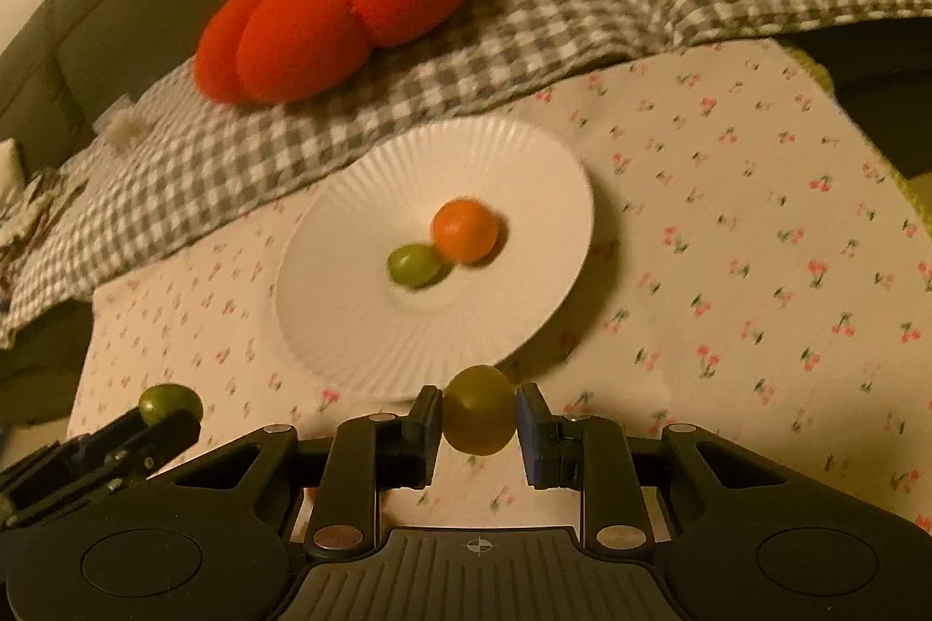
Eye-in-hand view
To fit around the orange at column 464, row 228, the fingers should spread 4.1 centimetres.
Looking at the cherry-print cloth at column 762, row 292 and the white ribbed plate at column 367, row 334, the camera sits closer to the cherry-print cloth.
